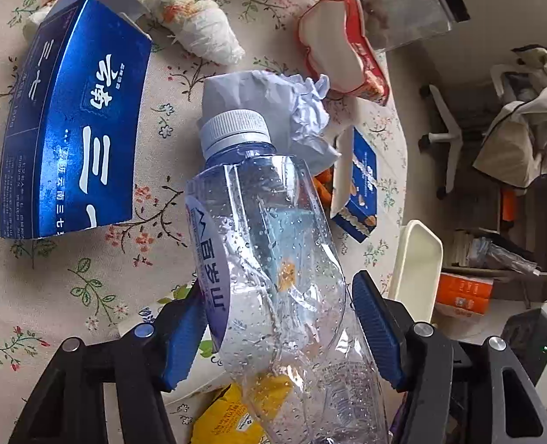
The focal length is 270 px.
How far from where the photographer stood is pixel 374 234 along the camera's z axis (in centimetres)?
30.8

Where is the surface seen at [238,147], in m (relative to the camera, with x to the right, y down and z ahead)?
(-0.015, -0.031, 0.111)

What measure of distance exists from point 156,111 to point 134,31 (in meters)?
0.057

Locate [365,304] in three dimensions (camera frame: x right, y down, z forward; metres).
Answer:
(0.035, 0.032, 0.097)

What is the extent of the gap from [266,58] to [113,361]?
23.0cm

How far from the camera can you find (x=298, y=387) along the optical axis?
85 mm

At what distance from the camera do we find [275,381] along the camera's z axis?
8.6 cm

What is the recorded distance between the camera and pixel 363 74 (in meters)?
0.193

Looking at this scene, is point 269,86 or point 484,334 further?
point 484,334

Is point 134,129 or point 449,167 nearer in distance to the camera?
point 134,129

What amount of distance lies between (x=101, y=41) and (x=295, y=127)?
0.111 meters

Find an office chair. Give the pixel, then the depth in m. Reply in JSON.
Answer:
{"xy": [456, 127], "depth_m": 1.072}

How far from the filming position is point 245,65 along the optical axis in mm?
187

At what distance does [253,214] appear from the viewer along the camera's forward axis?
3.89 inches

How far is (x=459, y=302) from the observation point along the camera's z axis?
112.2 cm

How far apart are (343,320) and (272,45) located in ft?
0.730

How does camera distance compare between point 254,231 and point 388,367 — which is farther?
point 254,231

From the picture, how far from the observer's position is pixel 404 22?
0.718 feet
